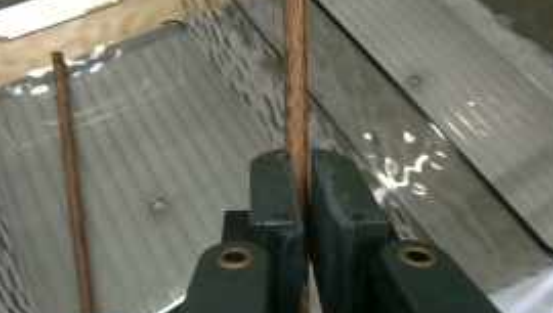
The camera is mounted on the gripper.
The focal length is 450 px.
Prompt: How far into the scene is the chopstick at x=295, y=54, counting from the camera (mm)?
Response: 100 mm from the camera.

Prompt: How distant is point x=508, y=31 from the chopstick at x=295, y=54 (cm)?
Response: Looks like 28.1 cm.

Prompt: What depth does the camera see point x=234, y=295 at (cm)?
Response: 6.2 cm.

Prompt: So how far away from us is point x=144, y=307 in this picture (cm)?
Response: Roughly 21.6 cm from the viewpoint.

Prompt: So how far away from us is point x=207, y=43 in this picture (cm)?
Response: Looks like 28.9 cm.

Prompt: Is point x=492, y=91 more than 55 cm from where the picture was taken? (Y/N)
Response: N

